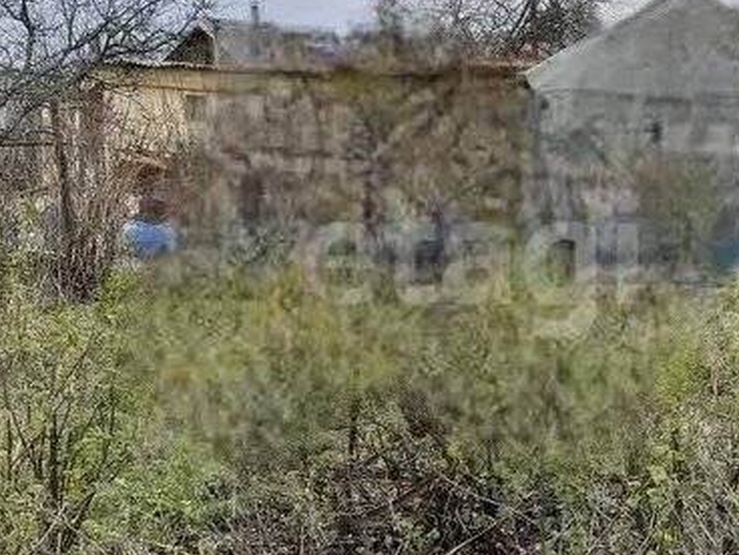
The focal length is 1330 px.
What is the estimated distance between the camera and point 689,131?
4194 millimetres

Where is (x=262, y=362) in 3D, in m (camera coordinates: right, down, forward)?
(-0.33, 0.27, 4.20)

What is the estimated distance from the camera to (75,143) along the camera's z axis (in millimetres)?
9446

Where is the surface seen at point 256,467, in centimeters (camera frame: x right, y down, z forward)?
(-35, 59, 412)

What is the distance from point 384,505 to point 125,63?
5298 mm

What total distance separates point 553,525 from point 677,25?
1.52m

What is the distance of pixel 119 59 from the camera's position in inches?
362

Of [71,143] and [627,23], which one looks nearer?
[627,23]

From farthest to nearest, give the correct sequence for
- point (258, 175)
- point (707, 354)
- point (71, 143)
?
point (71, 143)
point (258, 175)
point (707, 354)

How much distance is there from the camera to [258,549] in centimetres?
364

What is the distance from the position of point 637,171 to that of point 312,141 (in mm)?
1058

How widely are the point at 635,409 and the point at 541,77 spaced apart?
1.20 metres

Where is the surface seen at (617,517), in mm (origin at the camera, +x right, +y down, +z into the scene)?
(603, 583, 3169)

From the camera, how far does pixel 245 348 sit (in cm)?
420

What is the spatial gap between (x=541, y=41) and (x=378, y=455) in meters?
1.48

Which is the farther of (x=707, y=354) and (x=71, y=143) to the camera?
(x=71, y=143)

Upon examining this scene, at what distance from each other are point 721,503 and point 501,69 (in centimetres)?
170

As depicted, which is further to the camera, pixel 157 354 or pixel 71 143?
pixel 71 143

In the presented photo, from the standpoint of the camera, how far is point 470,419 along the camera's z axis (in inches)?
157

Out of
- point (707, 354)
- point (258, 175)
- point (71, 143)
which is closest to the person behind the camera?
point (707, 354)

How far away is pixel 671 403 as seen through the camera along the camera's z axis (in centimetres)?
335

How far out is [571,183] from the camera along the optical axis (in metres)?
4.29

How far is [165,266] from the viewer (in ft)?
14.7
